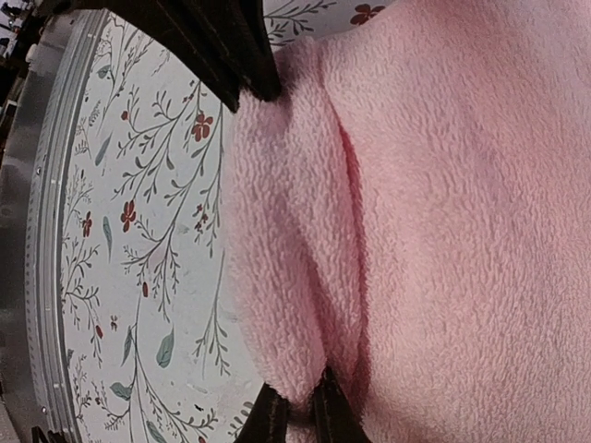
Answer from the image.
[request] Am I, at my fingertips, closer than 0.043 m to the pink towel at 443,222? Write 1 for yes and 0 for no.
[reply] 0
